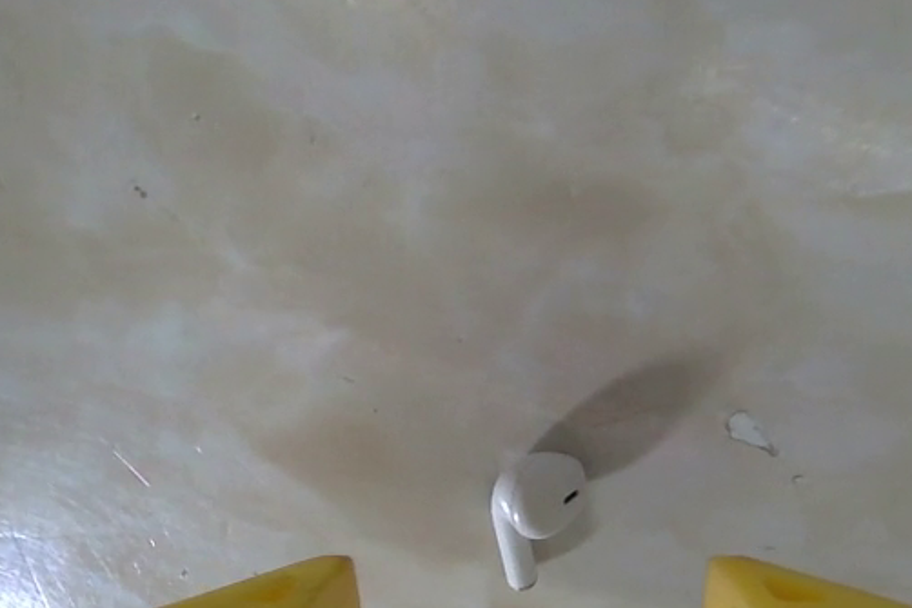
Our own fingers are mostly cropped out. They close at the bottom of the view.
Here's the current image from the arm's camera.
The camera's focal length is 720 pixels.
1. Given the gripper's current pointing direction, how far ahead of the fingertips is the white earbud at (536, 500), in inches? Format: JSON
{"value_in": 1.6}
